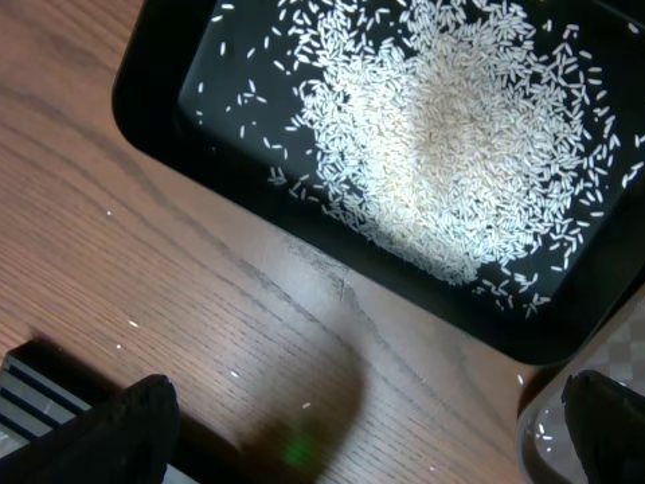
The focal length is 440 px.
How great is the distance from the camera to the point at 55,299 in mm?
314

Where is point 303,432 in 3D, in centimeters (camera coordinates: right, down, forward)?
(-1.3, 12.8, 29.4)

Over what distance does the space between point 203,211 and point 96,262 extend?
0.279 feet

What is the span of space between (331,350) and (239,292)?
68 mm

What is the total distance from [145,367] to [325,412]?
12.7 cm

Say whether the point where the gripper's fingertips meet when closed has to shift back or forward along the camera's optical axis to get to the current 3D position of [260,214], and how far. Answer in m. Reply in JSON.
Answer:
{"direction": "forward", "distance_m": 0.142}

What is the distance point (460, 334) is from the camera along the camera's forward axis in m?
0.257

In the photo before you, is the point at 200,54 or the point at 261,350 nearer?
the point at 200,54

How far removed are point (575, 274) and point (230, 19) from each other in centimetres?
24.1

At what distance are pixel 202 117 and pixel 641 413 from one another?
0.254 meters

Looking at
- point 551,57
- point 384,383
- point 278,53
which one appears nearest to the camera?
point 551,57

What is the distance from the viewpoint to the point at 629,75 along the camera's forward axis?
0.207 meters

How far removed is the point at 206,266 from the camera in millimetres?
285

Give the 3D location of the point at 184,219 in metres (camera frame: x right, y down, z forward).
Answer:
(-0.085, -0.014, 0.281)

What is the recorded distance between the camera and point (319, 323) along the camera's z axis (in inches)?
10.86

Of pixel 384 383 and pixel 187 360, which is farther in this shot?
pixel 187 360

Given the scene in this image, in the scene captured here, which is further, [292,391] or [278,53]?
[292,391]

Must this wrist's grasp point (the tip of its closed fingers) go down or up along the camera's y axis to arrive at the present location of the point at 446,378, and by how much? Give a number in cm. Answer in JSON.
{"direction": "down", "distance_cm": 5.1}

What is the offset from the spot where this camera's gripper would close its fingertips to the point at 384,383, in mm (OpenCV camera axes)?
(31, 56, 180)

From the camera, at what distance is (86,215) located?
0.970 ft

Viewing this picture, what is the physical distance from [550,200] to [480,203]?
3.8 cm

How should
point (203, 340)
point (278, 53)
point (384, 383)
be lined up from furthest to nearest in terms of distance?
point (203, 340) → point (384, 383) → point (278, 53)

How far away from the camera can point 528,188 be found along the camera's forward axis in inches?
9.01

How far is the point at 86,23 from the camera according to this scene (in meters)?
0.270

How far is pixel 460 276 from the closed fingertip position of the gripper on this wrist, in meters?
0.168

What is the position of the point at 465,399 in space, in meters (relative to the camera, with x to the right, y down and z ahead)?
(0.090, 0.099, 0.265)

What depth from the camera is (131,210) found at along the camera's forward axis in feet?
0.945
